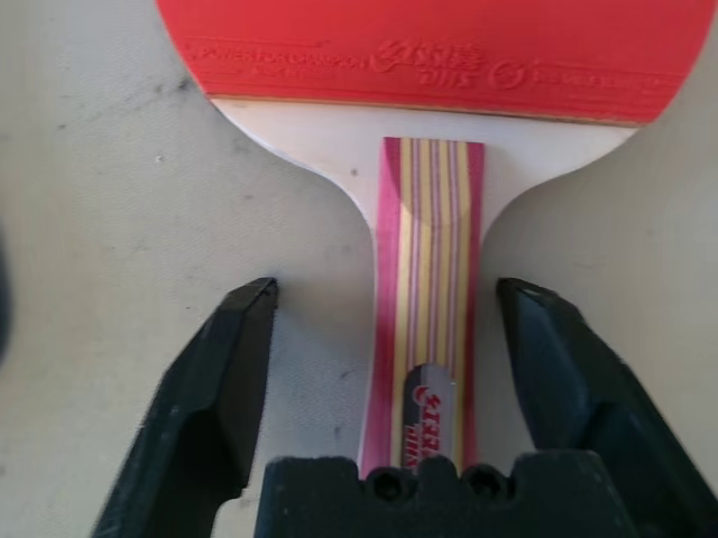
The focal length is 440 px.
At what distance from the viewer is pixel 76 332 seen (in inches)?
4.59

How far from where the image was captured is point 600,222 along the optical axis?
0.402 feet

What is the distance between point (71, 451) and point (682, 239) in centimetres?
17.7

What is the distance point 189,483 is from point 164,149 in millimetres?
87

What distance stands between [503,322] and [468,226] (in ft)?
0.101

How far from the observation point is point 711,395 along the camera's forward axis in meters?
0.123

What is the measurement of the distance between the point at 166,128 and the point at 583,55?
0.354 feet

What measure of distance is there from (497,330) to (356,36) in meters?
0.085

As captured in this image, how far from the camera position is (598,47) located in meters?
0.105

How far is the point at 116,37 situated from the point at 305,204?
0.068m

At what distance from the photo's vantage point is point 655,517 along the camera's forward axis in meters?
0.064

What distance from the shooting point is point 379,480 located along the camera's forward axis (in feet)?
0.204

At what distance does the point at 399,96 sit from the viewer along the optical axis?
10.5 centimetres

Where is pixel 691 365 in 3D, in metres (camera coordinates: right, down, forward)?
(0.096, 0.028, 0.123)

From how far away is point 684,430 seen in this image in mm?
124

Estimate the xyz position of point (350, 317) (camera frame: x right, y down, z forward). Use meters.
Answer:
(0.000, 0.014, 0.122)

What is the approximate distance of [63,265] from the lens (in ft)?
0.382

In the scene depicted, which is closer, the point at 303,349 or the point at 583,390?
the point at 583,390

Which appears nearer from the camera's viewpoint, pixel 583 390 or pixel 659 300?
pixel 583 390

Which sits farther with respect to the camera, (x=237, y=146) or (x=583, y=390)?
(x=237, y=146)

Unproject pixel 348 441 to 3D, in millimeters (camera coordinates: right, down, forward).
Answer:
(-1, 48, 123)
